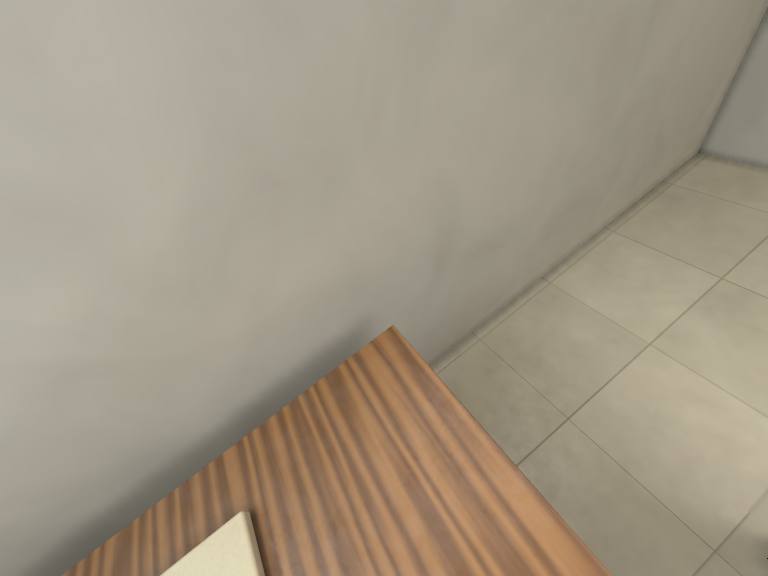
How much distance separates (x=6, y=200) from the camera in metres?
0.446

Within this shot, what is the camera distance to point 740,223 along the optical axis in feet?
4.682

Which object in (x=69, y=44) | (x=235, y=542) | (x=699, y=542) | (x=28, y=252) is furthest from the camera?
(x=699, y=542)

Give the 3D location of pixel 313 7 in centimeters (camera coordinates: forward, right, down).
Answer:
(50.9, -11.4, -45.2)

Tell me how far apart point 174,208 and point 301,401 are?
51.1cm

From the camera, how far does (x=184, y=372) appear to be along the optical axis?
762 mm

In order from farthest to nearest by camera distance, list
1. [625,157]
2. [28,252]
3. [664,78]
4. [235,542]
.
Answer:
[625,157], [664,78], [235,542], [28,252]

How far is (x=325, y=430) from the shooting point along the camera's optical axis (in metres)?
0.727

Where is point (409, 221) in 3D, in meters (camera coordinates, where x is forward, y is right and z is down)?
(0.881, 0.071, -0.185)

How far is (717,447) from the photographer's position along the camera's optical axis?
1001 millimetres

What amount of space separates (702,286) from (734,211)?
1.624 ft

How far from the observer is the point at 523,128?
0.917 meters

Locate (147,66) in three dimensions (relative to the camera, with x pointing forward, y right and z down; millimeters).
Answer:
(447, -334, -313)

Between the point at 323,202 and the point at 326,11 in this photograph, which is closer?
the point at 326,11

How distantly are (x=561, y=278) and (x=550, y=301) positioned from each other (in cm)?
14.7

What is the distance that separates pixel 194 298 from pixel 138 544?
56.0 cm

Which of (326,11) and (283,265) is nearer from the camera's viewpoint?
(326,11)

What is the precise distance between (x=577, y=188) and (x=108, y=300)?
1.521 meters

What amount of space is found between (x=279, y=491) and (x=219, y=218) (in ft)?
1.906

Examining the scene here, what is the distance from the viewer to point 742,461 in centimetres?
96.5

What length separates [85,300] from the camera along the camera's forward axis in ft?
1.858

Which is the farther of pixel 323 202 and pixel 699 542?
pixel 699 542

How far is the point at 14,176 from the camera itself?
437mm
